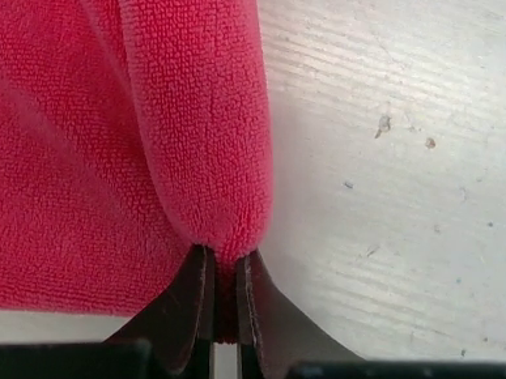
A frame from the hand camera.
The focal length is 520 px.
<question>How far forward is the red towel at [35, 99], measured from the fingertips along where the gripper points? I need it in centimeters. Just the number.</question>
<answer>3.3</answer>
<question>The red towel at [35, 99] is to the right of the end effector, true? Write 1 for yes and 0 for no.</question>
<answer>0</answer>
